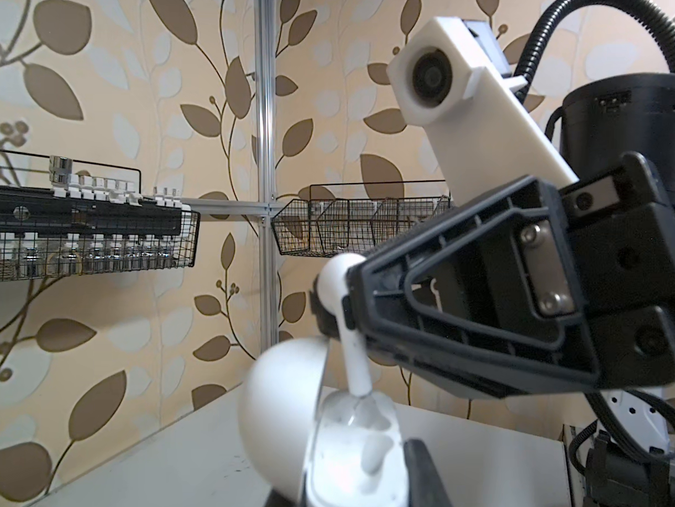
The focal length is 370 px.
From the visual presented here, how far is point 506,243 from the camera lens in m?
0.12

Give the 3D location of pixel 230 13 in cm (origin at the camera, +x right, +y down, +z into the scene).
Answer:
(-25.4, -54.0, 90.1)

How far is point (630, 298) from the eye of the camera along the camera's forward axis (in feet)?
0.35

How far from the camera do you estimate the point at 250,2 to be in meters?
0.96

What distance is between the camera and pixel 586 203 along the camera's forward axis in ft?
0.41

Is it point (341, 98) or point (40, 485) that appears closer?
point (40, 485)

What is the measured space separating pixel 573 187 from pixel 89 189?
1.779 feet

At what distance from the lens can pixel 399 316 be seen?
0.09 meters

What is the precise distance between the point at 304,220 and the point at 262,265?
0.19 m

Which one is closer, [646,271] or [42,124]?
[646,271]

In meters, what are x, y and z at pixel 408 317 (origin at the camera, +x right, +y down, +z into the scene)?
(0.018, 0.015, 0.092)

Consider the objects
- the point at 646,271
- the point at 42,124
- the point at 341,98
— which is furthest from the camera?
the point at 341,98

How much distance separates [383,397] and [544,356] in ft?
0.17

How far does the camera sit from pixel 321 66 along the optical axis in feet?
3.05

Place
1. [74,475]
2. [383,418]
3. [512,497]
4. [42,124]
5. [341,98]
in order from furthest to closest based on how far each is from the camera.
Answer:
[341,98] → [74,475] → [42,124] → [512,497] → [383,418]

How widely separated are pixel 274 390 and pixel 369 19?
3.134 feet

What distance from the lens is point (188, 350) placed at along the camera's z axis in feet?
2.72

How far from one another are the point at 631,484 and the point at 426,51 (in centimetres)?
46.3

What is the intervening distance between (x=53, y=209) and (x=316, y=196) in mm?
581

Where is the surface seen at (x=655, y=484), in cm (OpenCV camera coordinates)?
(32.4, 21.9, 35.8)

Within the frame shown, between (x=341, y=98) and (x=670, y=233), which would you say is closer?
(x=670, y=233)

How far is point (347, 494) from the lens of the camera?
6.7cm

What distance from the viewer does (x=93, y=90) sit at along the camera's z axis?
2.113ft
